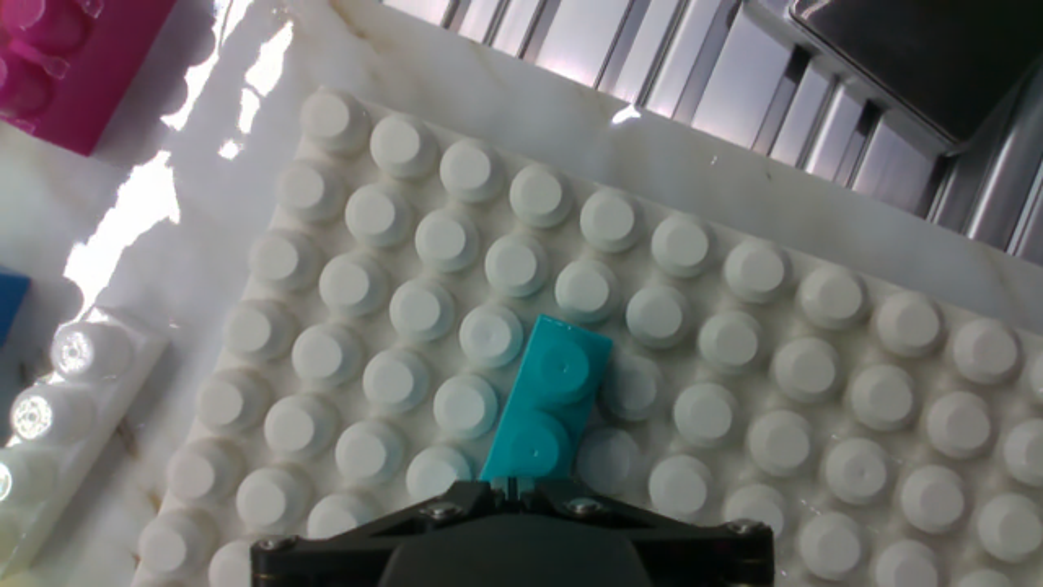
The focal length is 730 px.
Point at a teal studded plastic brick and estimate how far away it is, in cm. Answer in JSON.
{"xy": [566, 351], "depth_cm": 27.8}
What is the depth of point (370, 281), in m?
0.313
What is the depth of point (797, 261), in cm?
31.1
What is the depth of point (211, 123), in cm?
35.8
